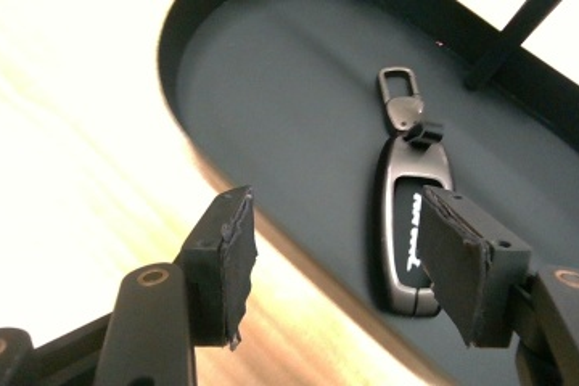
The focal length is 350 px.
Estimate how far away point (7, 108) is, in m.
0.192
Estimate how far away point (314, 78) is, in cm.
20.6
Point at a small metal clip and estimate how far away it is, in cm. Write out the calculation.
Pixel: (402, 106)
Edge pixels: (385, 102), (418, 92)
Span in the image = √((418 - 385)² + (102 - 92)²) = 34 px
True span ≈ 2.1 cm
Depth = focal length · true span / span in the image = 350 · 2.1 / 34 = 21.6 cm
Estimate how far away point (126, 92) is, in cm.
19.8
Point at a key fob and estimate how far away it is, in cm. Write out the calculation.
Pixel: (412, 166)
Edge pixels: (400, 312), (418, 148)
Span in the image = √((418 - 400)² + (312 - 148)²) = 165 px
True span ≈ 8.4 cm
Depth = focal length · true span / span in the image = 350 · 8.4 / 165 = 17.8 cm
